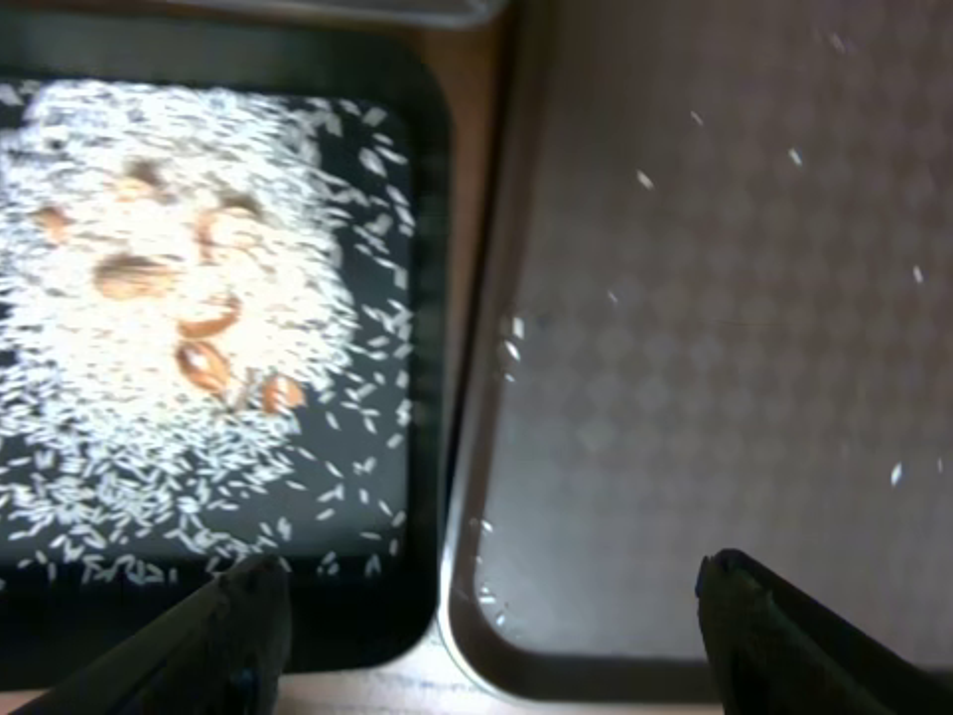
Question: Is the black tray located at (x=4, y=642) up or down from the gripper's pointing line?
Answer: Down

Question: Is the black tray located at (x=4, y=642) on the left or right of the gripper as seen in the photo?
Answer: Left

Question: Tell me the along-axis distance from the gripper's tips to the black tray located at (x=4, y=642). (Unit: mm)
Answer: 72 mm

